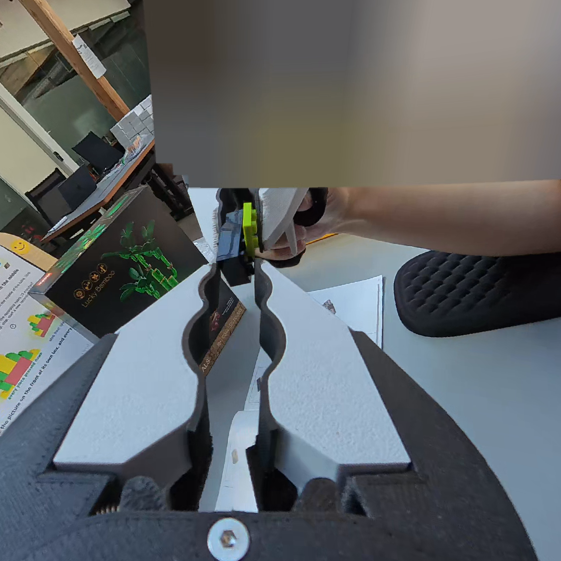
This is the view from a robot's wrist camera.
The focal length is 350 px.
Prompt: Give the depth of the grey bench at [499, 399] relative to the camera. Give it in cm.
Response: 33.1 cm

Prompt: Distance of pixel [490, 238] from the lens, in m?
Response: 0.358 m

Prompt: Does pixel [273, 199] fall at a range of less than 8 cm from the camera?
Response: no

